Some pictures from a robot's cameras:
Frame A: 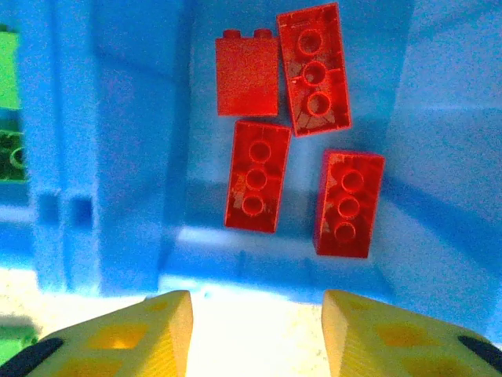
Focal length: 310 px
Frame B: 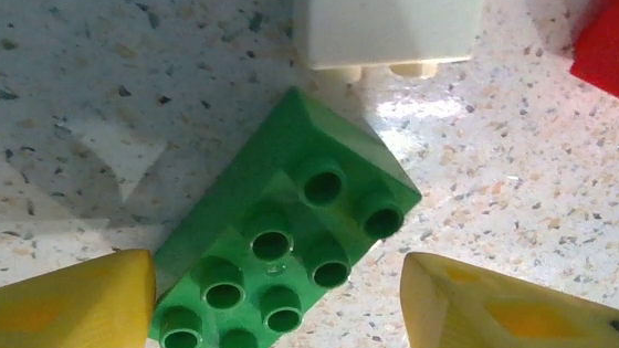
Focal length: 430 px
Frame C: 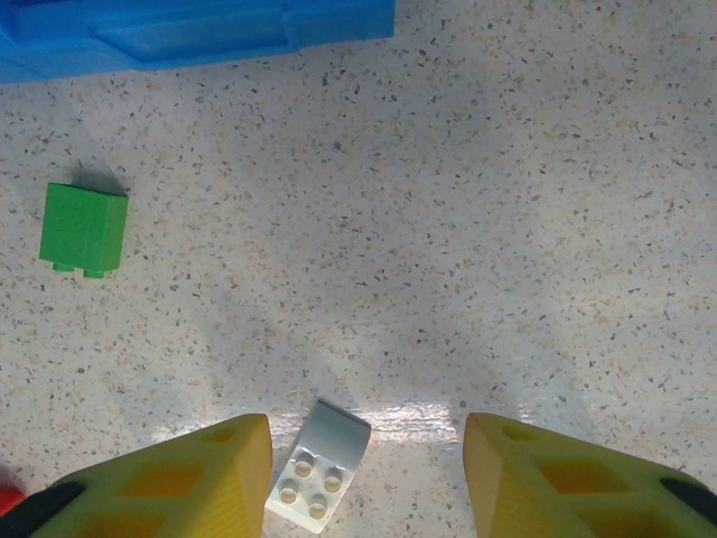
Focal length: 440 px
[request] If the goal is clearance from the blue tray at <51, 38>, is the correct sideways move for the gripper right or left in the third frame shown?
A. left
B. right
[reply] B.
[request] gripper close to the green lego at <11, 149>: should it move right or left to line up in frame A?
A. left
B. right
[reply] A.
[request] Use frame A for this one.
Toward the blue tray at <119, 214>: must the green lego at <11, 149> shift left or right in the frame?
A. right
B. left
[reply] A.
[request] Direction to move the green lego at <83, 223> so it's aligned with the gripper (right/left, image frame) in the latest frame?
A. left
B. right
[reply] B.
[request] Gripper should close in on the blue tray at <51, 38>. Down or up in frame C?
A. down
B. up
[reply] B.
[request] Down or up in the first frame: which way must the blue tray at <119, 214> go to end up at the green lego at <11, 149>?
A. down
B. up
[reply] B.
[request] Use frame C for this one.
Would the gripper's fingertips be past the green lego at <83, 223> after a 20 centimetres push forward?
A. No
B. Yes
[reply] B.
